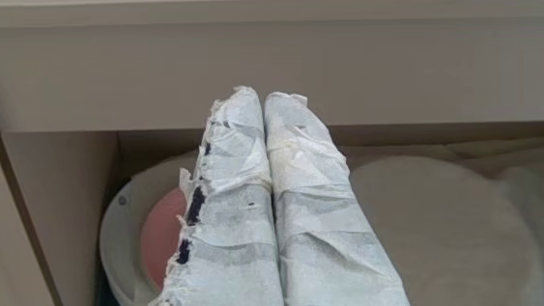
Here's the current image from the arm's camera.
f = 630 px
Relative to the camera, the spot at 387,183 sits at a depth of 32.1 in.
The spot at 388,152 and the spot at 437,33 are 20.1 in apart.
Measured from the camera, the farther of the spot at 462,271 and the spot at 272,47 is the spot at 462,271.
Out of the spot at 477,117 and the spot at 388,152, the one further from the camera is the spot at 388,152.
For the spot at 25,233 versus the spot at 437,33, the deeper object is the spot at 25,233.
